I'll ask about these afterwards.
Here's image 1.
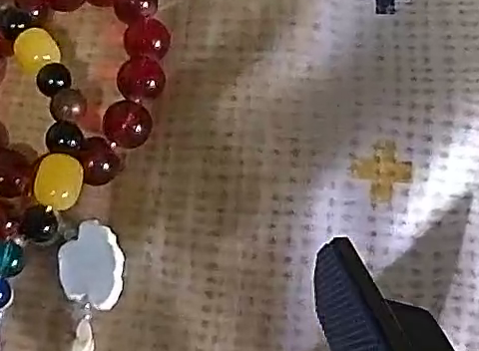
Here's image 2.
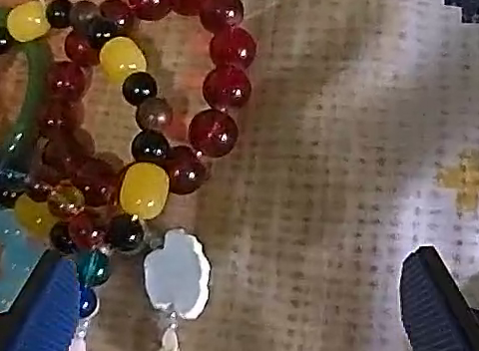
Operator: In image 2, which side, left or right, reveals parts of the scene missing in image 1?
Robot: Left.
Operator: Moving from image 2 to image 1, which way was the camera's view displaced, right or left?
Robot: Right.
